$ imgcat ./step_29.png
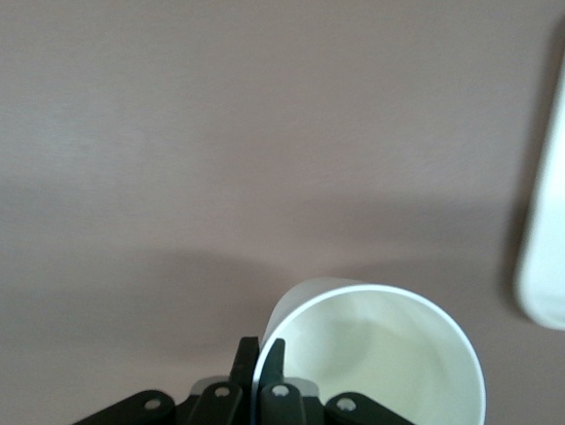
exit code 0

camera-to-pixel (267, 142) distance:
26.0 centimetres
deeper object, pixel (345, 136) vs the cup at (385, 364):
pixel (345, 136)
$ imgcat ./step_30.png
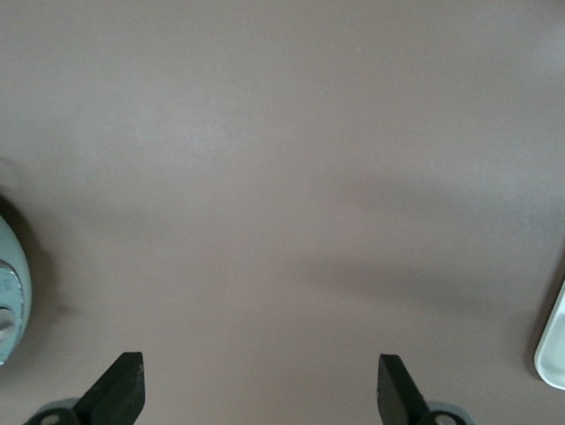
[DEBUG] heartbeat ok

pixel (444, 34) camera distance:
40.8 centimetres
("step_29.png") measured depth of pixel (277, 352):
14.8 centimetres
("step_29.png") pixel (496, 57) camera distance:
26.4 centimetres
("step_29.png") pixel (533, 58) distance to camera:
26.5 centimetres
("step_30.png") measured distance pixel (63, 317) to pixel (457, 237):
45.9 centimetres
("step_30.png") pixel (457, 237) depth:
43.2 centimetres
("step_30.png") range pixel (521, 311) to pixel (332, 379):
22.7 centimetres
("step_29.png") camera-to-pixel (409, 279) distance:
27.2 centimetres
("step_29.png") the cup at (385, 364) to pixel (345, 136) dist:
14.3 centimetres
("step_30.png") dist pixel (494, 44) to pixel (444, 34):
5.3 centimetres
